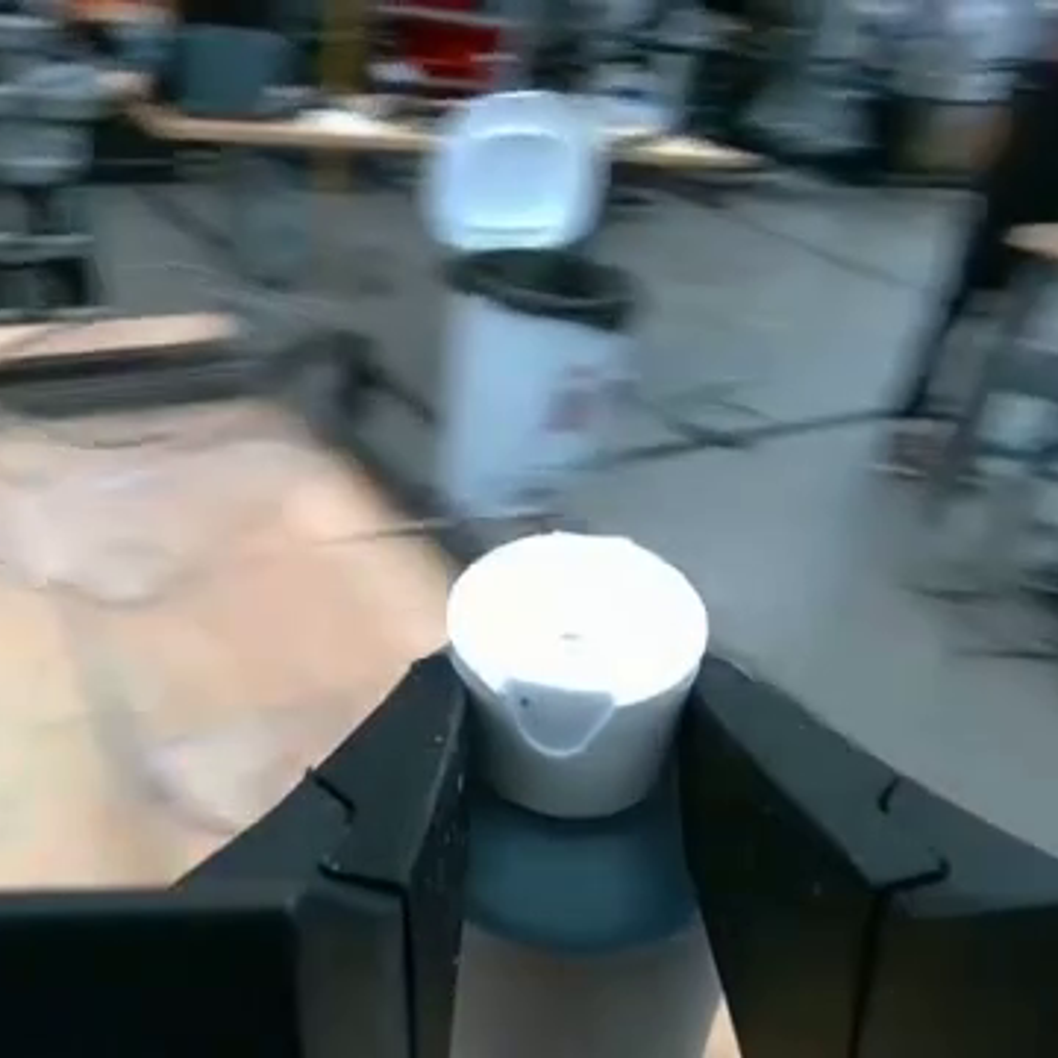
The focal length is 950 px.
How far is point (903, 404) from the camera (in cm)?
297.7
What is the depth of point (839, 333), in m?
4.157
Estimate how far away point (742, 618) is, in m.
2.139
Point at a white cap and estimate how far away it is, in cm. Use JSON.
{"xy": [577, 630], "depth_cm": 9.9}
